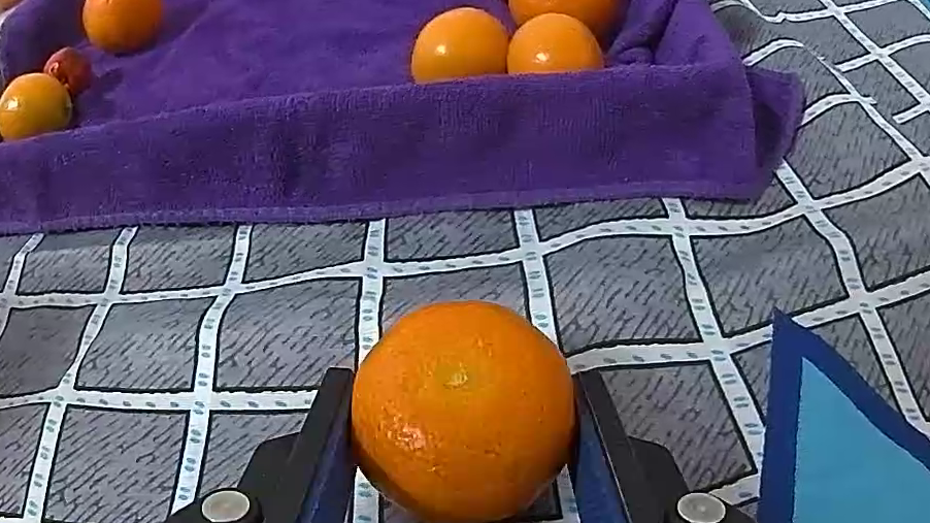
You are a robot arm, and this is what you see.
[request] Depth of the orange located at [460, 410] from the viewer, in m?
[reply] The distance from the camera to the orange located at [460, 410] is 0.097 m.
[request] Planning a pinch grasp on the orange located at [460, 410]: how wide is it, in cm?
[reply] The breadth of the orange located at [460, 410] is about 3.7 cm.
